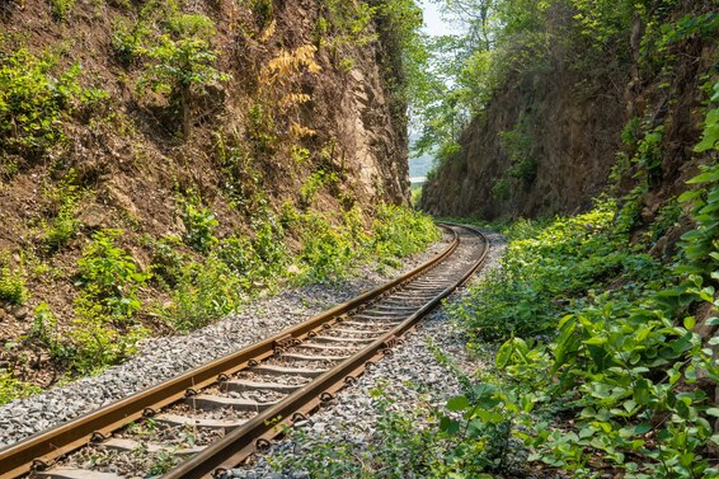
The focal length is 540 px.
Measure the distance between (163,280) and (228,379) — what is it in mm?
3322

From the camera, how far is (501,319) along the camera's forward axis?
691 cm

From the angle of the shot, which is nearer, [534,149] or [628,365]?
[628,365]

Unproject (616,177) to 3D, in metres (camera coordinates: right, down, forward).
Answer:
(5.74, -1.39, 12.25)

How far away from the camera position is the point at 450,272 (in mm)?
14041

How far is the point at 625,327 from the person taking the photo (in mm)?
3514

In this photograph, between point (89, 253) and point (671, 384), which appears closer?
point (671, 384)

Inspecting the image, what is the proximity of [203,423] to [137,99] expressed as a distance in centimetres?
771

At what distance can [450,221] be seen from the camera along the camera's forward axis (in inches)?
1560

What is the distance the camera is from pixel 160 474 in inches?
149

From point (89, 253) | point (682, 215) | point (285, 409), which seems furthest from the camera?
point (89, 253)

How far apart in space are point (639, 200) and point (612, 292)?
2.97 metres

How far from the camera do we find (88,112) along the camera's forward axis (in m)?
8.98

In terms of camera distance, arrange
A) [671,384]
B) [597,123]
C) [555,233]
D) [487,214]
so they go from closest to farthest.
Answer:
[671,384] → [555,233] → [597,123] → [487,214]

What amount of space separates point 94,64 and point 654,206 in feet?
31.3

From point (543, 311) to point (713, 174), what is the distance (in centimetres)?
349

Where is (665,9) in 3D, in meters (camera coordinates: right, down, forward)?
(5.87, -4.42, 10.62)

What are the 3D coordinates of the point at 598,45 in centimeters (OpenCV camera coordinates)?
(813, -660, 1872)

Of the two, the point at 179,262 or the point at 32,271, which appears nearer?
the point at 32,271

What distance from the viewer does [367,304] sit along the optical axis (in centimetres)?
972

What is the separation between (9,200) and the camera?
24.0 ft

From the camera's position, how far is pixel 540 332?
6.58 m

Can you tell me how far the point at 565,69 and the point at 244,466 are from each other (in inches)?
969
